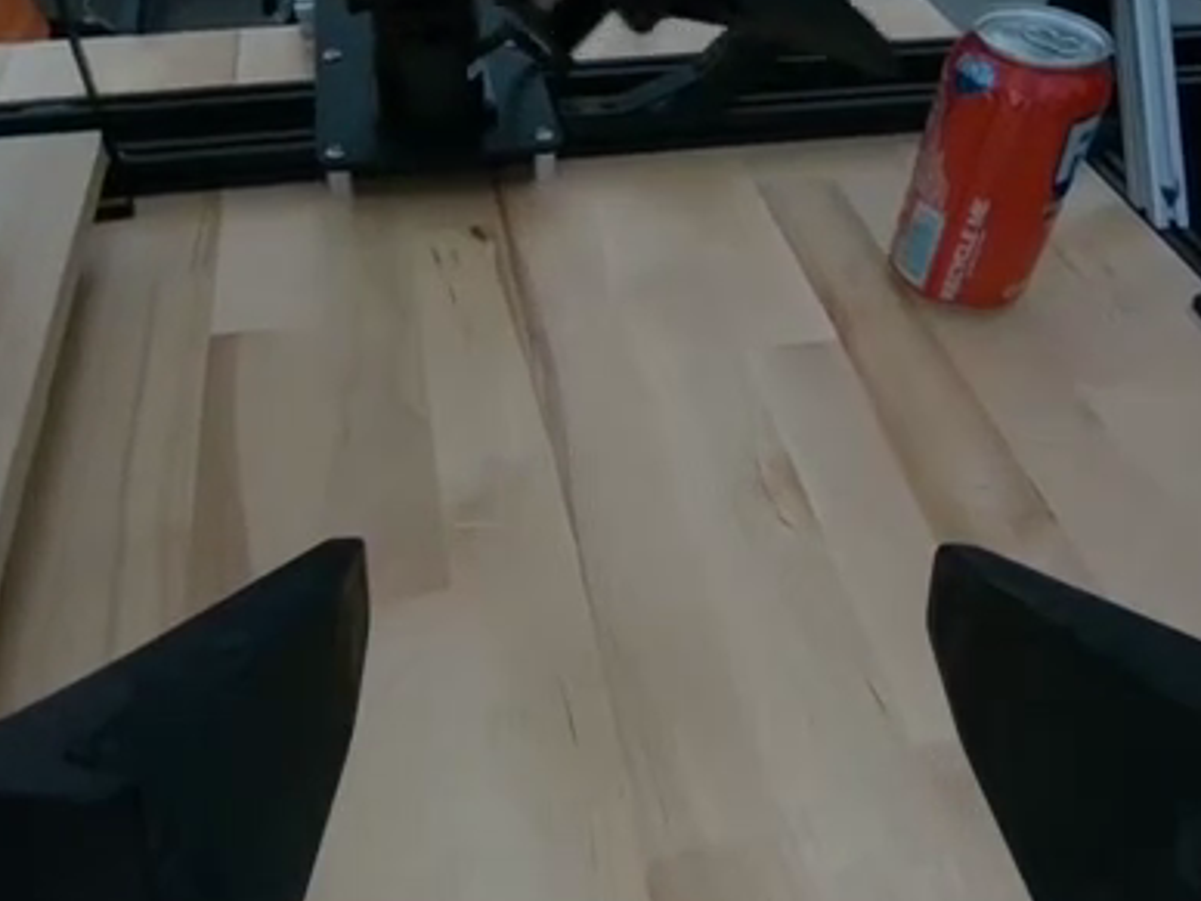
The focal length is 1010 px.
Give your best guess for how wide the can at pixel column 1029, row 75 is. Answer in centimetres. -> Approximately 6.2 cm.
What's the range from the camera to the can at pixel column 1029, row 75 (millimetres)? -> Approximately 386 mm.
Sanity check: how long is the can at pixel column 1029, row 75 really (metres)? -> Approximately 0.127 m.
